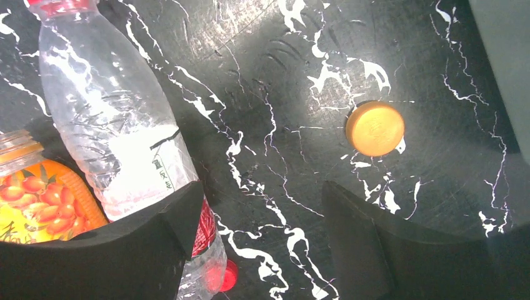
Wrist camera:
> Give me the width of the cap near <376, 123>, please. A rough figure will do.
About 4 centimeters across.
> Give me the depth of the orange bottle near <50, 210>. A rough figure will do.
17 centimeters from the camera.
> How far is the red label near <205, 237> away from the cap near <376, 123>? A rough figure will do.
The distance is about 15 centimeters.
